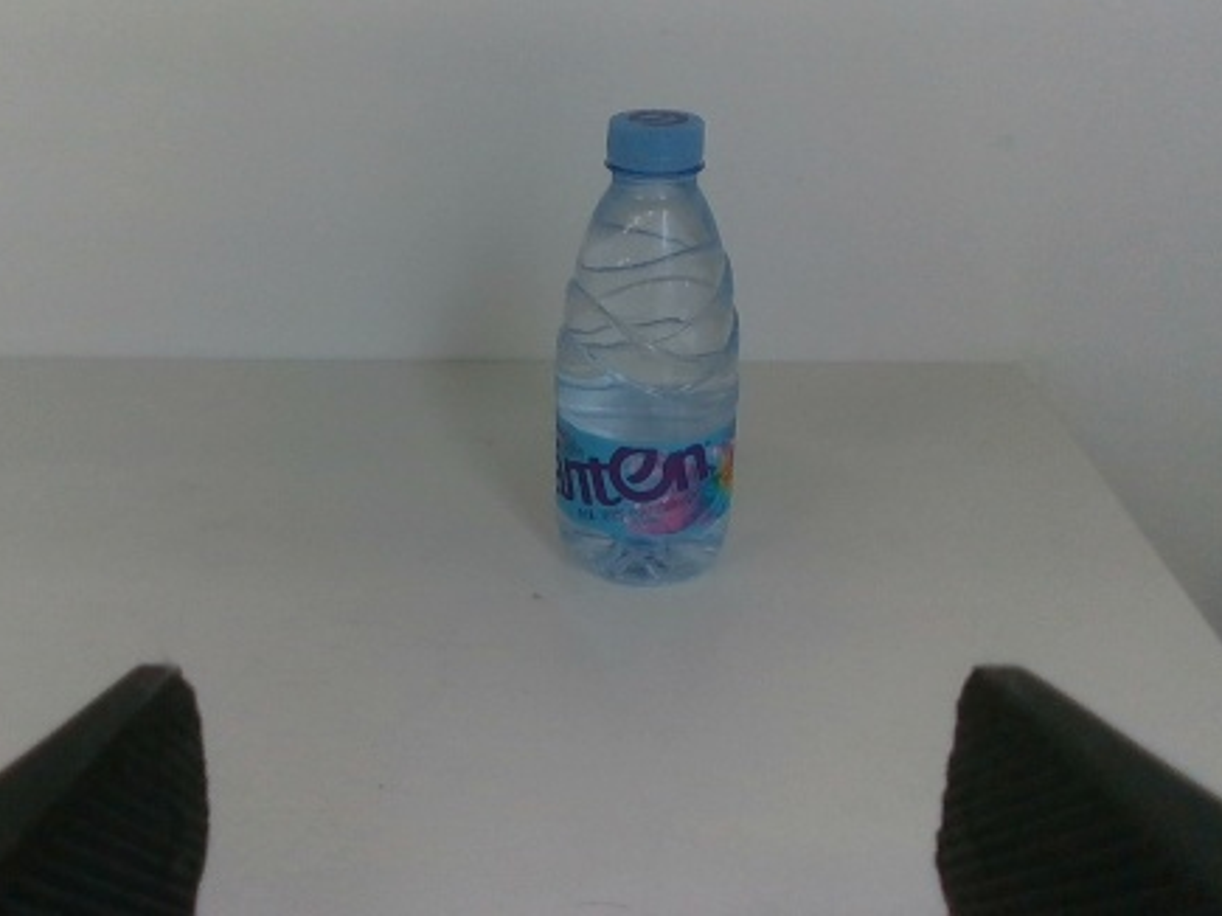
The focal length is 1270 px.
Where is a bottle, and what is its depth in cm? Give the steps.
Pixel: (647, 338)
Edges: (647, 110), (647, 583)
Span in pixels = 583 - 110 = 473 px
Physical span ≈ 16.5 cm
Depth = focal length × physical span / span in pixels = 1270 × 16.5 / 473 = 44.3 cm
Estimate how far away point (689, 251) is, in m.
0.420
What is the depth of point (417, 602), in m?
0.455
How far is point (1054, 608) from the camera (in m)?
0.446
